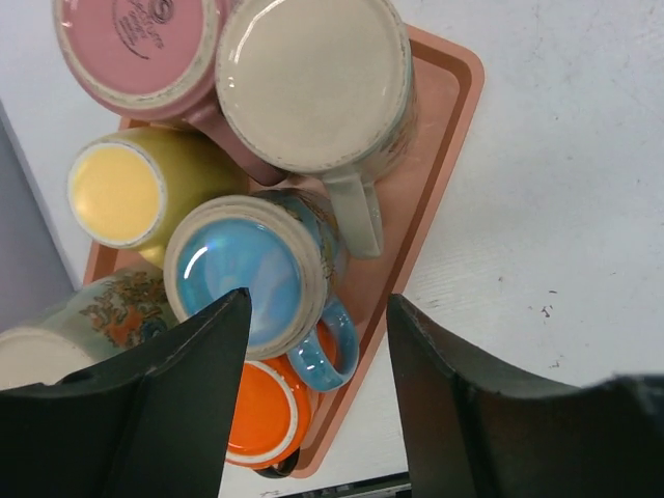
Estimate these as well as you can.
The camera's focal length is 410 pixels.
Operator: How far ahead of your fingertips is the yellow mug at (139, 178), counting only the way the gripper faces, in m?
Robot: 0.082 m
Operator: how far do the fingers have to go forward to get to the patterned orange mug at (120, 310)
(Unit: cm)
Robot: 4.3 cm
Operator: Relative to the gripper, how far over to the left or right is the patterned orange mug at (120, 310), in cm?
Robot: left: 12.0 cm
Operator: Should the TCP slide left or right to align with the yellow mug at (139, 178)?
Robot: left
